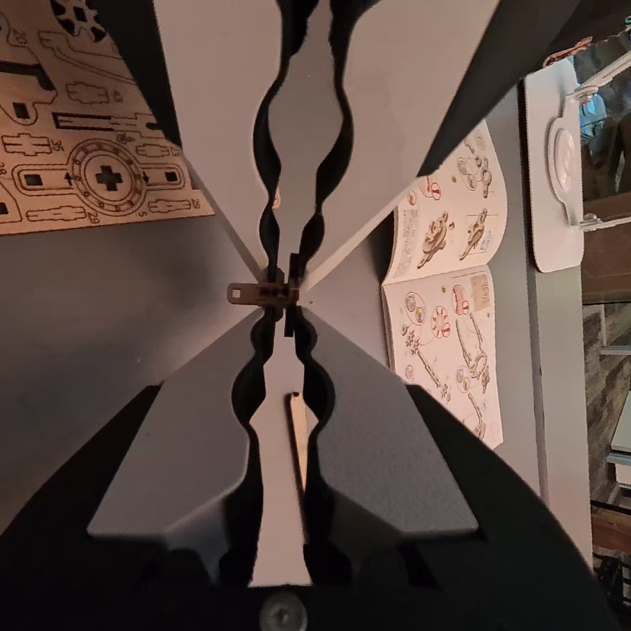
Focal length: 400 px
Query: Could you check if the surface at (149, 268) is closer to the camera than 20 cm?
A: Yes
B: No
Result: A
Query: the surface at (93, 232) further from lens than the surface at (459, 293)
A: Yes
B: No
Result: B
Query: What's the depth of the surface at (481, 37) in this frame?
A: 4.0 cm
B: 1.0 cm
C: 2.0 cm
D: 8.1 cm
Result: D
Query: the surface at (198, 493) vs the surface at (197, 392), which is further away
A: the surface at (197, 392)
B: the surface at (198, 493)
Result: A
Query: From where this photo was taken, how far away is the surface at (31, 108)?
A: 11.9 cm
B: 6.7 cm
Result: A
